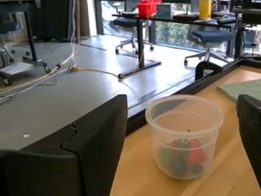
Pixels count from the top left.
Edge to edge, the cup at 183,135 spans 8.7 centimeters.
